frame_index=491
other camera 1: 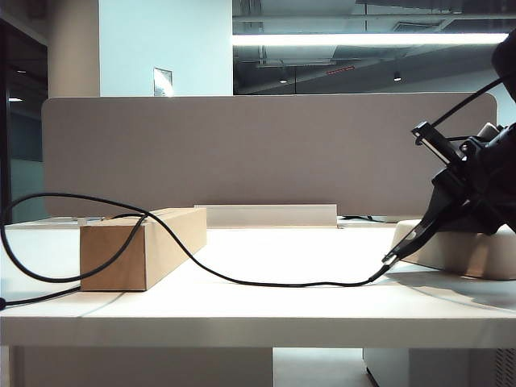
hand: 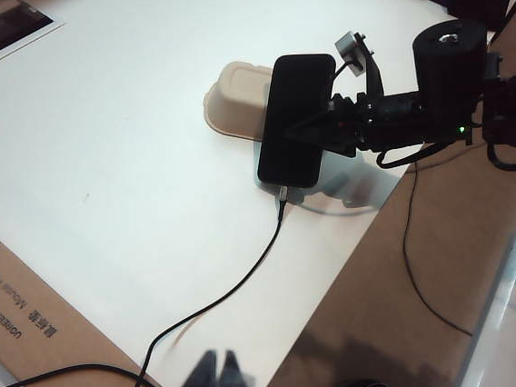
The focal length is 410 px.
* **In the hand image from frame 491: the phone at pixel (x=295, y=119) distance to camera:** 0.52 m
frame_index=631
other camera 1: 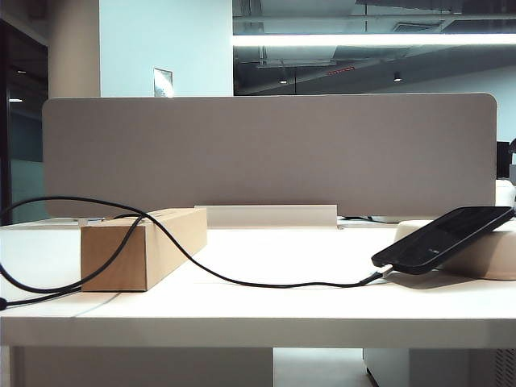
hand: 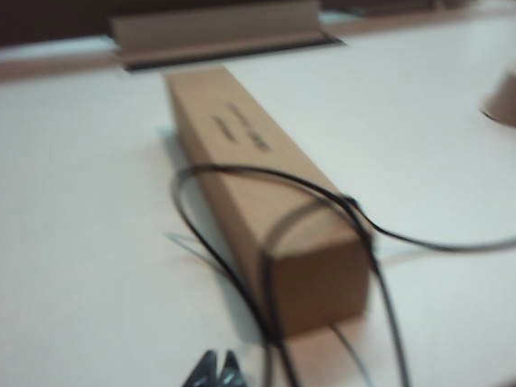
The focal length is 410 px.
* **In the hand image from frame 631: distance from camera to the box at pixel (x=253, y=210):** 0.24 m
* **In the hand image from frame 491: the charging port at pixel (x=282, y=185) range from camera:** 0.52 m
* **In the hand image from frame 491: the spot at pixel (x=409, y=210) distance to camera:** 1.54 m
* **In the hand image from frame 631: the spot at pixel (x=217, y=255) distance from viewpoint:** 0.30 m
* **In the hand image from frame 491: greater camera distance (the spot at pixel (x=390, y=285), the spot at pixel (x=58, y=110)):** the spot at pixel (x=390, y=285)
